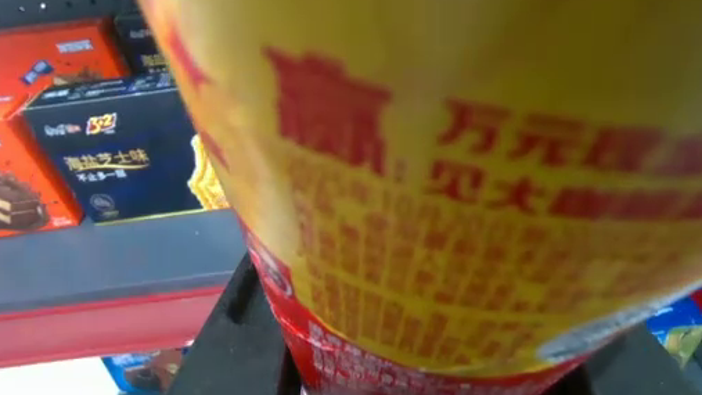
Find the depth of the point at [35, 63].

Approximately 17.5 inches

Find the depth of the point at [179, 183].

Approximately 13.4 inches

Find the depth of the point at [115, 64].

Approximately 17.7 inches

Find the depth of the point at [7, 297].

Approximately 12.4 inches

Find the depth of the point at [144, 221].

Approximately 14.1 inches

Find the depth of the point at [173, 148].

Approximately 12.7 inches

